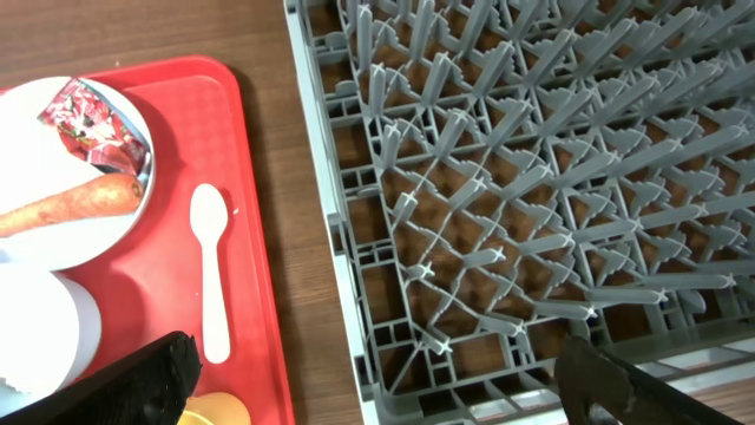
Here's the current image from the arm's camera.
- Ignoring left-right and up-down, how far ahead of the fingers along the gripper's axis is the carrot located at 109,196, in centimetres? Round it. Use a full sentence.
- The carrot located at 109,196 lies ahead of the gripper tips, along the gripper axis, by 23 cm.
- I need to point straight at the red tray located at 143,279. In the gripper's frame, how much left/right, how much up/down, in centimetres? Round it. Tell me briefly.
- You'd move 21 cm to the left and 13 cm down.
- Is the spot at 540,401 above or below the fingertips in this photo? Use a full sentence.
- The spot at 540,401 appears below the fingertips in the photo.
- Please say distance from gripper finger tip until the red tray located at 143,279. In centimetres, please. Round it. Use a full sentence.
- Measured from the fingertips, the red tray located at 143,279 is 33 cm away.
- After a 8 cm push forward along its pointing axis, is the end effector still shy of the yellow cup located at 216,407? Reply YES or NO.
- YES
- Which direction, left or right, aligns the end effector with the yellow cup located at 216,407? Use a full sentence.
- In the photo, the yellow cup located at 216,407 is found to the left of the gripper.
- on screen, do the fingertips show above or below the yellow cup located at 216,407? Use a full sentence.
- The fingertips appear above the yellow cup located at 216,407 in the photo.
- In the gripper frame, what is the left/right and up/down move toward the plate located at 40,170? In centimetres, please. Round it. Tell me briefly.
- Move 32 cm to the left and 4 cm down.
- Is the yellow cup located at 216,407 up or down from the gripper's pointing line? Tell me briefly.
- Move the gripper down.
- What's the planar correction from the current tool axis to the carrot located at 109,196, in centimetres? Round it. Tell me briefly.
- Move 23 cm to the left and 5 cm down.
